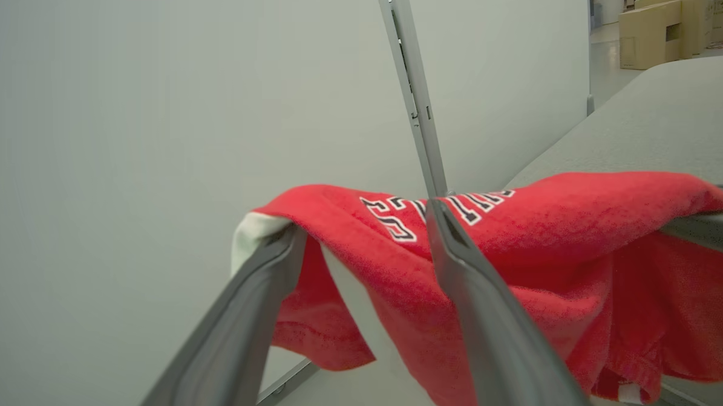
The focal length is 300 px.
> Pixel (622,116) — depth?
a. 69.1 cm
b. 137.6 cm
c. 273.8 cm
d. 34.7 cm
a
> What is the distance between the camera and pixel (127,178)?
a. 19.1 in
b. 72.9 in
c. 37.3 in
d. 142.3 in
a
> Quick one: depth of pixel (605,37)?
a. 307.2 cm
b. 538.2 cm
a
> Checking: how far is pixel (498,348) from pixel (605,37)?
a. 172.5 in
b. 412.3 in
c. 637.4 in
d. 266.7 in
a
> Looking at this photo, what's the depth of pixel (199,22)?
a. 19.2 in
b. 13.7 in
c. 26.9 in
a
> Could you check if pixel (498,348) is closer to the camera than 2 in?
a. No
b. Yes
a
